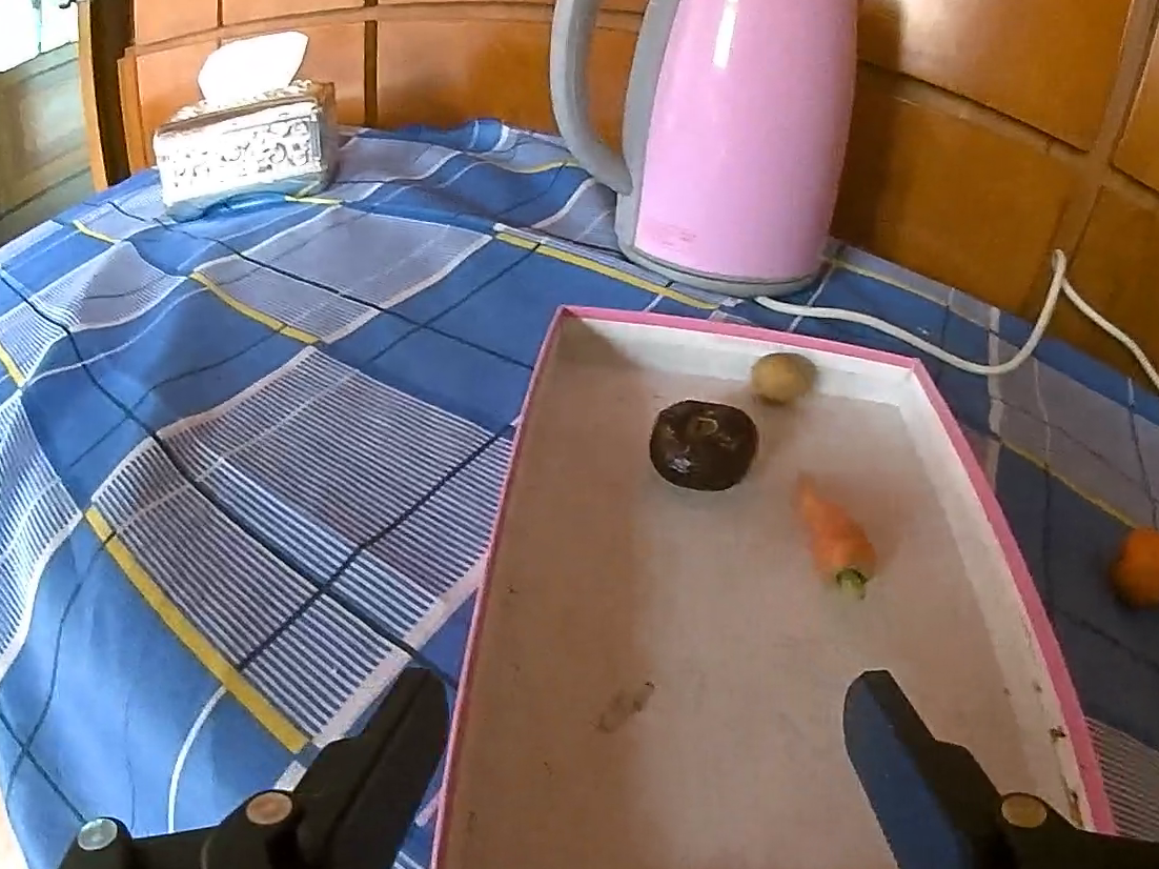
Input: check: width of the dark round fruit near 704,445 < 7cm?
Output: Yes.
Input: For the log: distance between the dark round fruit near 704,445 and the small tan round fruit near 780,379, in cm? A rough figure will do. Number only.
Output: 7
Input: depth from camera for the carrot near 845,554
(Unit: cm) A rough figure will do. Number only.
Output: 23
